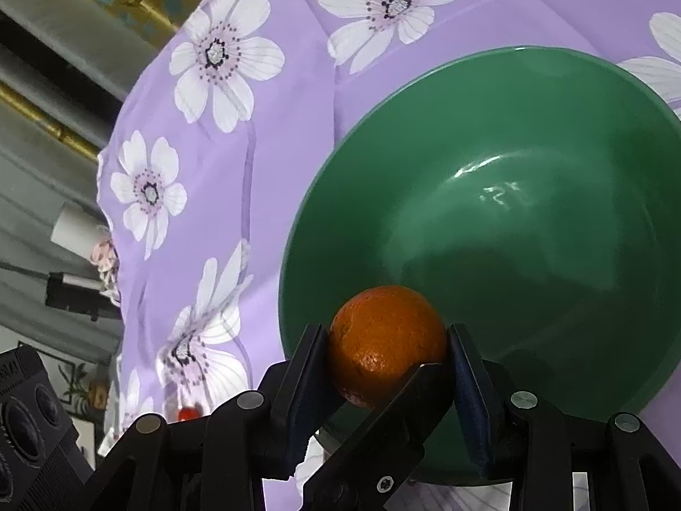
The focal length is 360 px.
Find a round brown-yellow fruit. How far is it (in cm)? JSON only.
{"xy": [385, 331], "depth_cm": 9.7}
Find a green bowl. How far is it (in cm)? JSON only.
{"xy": [533, 190], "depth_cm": 18.7}
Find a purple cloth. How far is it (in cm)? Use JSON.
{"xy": [272, 41], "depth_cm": 44.5}
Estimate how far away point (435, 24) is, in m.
0.34
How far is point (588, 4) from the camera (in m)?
0.23
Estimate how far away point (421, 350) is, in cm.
9.7
